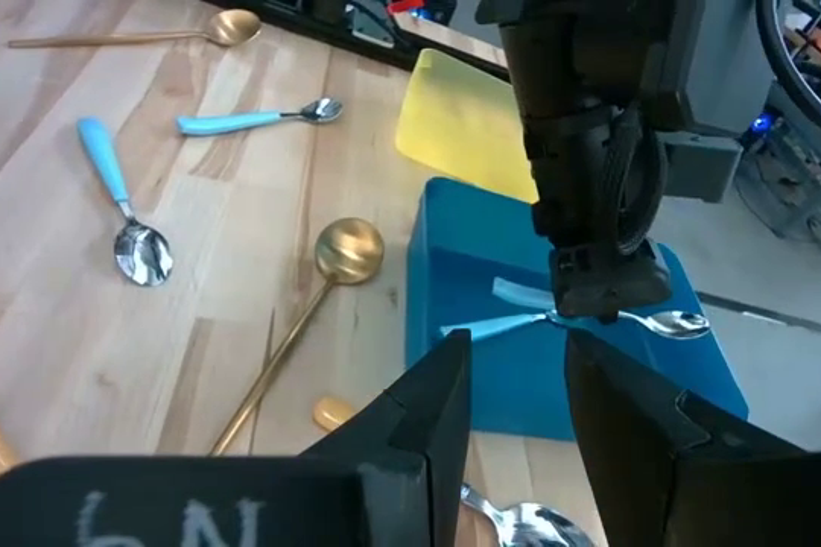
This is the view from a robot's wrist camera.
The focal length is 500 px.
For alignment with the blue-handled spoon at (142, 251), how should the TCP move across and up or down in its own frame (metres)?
You'd move 0.227 metres left and 0.045 metres down.
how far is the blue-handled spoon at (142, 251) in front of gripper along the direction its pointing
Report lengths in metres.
Roughly 0.198 metres ahead of the tips.
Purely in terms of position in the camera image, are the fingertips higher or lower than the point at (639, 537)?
The fingertips are higher in the camera image.
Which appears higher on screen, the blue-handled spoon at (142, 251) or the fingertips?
The blue-handled spoon at (142, 251) is higher in the shot.
